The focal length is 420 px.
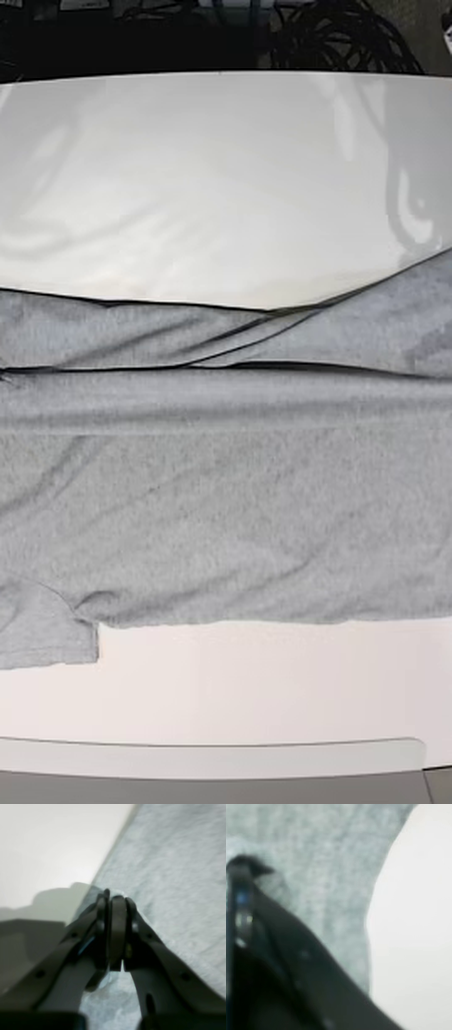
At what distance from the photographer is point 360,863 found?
0.17 metres

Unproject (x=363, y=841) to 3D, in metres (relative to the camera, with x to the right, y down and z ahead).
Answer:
(0.009, -0.030, 0.175)

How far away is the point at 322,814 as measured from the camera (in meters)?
0.17

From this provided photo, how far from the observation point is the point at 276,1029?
0.08 m

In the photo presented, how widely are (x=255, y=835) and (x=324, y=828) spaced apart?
0.03m

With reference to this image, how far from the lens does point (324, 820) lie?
17.0 centimetres

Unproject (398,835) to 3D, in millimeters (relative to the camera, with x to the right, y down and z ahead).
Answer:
(24, -35, 191)

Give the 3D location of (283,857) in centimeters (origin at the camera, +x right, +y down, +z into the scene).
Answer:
(-2.2, -2.3, 16.0)

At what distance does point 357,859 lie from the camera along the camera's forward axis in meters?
0.17

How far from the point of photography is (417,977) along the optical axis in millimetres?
186

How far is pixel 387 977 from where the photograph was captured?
18.4 centimetres

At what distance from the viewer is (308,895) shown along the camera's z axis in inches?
6.23

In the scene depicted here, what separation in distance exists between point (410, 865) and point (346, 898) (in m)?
0.04

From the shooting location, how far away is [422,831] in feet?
0.64
